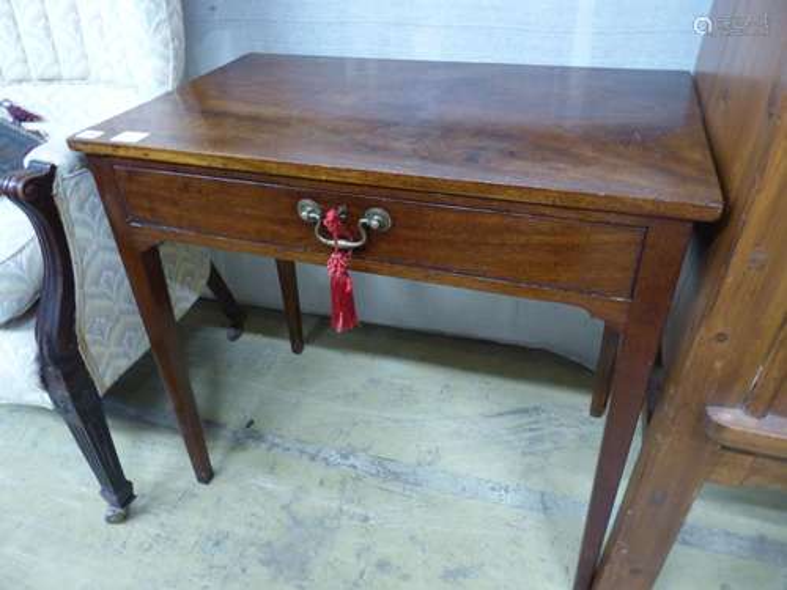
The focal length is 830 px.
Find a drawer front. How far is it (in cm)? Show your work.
Pixel: (408, 233)
Endpoints: (120, 191), (635, 266)
Size in pixels = sqrt((635 - 120)^2 + (266 - 191)^2) = 520 px
Physical size: about 61.1 cm
Distance from the camera = focal length * physical size / size in pixels = 830 * 61.1 / 520 = 97.5 cm
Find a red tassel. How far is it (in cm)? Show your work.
Pixel: (340, 277)
Endpoints: (334, 210), (345, 331)
Size in pixels = sqrt((345 - 334)^2 + (331 - 210)^2) = 121 px
Physical size: about 15.2 cm
Distance from the camera = focal length * physical size / size in pixels = 830 * 15.2 / 121 = 104.3 cm
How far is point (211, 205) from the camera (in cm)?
105.1
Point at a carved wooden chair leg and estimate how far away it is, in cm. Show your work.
Pixel: (90, 430)
Endpoints: (59, 359), (125, 518)
Size in pixels = sqrt((125 - 59)^2 + (518 - 359)^2) = 172 px
Physical size: about 26.5 cm
Distance from the camera = focal length * physical size / size in pixels = 830 * 26.5 / 172 = 127.9 cm
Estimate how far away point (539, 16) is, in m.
1.327
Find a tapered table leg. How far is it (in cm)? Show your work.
Pixel: (167, 350)
Endpoints: (133, 249), (205, 482)
Size in pixels = sqrt((205 - 133)^2 + (482 - 249)^2) = 244 px
Physical size: about 37.2 cm
Distance from the camera = focal length * physical size / size in pixels = 830 * 37.2 / 244 = 126.5 cm
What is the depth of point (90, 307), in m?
1.244
